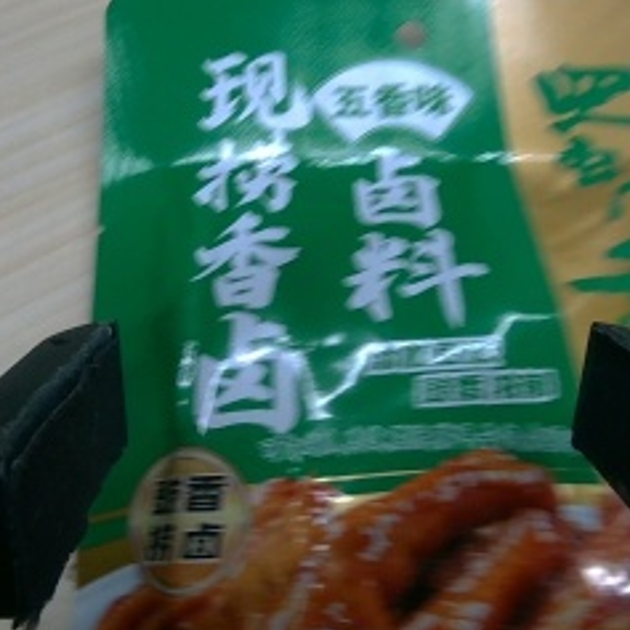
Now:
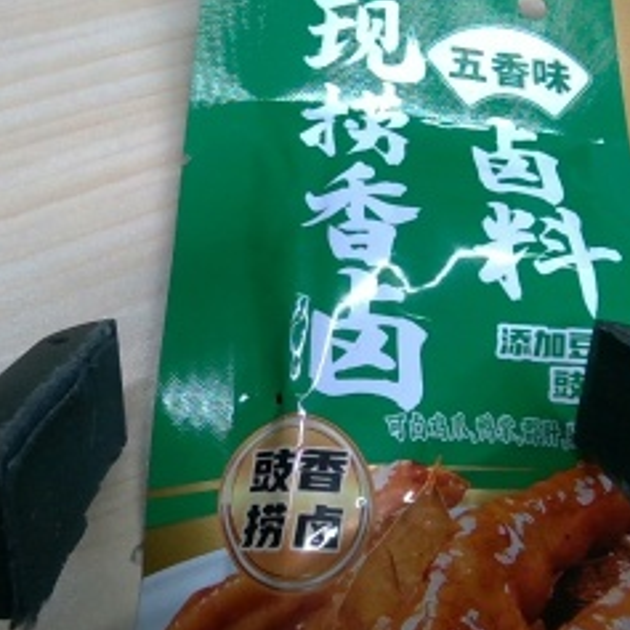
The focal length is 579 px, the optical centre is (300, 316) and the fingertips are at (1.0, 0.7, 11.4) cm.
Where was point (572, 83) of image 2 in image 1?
[455, 103]
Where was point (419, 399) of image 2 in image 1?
[294, 422]
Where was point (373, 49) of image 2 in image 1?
[262, 102]
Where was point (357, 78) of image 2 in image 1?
[248, 132]
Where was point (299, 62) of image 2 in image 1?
[193, 126]
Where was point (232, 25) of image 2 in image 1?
[132, 101]
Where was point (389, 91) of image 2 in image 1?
[278, 139]
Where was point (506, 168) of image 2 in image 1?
[385, 198]
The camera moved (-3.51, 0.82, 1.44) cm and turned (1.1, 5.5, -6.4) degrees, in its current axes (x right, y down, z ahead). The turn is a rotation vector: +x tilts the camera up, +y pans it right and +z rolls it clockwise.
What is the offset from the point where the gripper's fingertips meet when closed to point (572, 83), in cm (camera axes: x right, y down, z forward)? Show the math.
In image 1: (455, 103)
Lens distortion: small
Without the rotation = (455, 103) rotated by (-1.1, -5.5, 6.4) degrees = (417, 135)
Shift in x = 417 − 572 = -155 px
Pixels from centre = 417 − 300 = 117 px
Depth = (focal length × move right − pixels from centre × move ahead) / shift = (579 × (-3.51) − 117 × 1.44) / (-155) = (-2032.29 − 168.48) / (-155) = -2200.77 / (-155) = 14.2 cm
Right of the camera = (x − centre x) × depth / focal length = (572 − 300) × 14.2 / 579 = 6.7 cm
Down from the camera = (y − centre y) × depth / focal length = (83 − 316) × 14.2 / 579 = -5.7 cm
Offset = (right, down, depth) − fingertips = (6.7, -5.7, 14.2) − (1.0, 0.7, 11.4) = (5.7, -6.4, 2.8) cm
Between the fingers? no
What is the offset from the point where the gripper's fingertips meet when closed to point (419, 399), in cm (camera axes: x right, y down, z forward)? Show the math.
In image 1: (294, 422)
Lens distortion: small
Without the rotation = (294, 422) rotated by (-1.1, -5.5, 6.4) degrees = (226, 430)
Shift in x = 226 − 419 = -193 px
Pixels from centre = 226 − 300 = -74 px
Depth = (focal length × move right − pixels from centre × move ahead) / shift = (579 × (-3.51) − (-74) × 1.44) / (-193) = (-2032.29 − (-106.56)) / (-193) = -1925.73 / (-193) = 10.0 cm
Right of the camera = (x − centre x) × depth / focal length = (419 − 300) × 10.0 / 579 = 2.1 cm
Down from the camera = (y − centre y) × depth / focal length = (399 − 316) × 10.0 / 579 = 1.4 cm
Offset = (right, down, depth) − fingertips = (2.1, 1.4, 10.0) − (1.0, 0.7, 11.4) = (1.1, 0.7, -1.4) cm
Between the fingers? yes
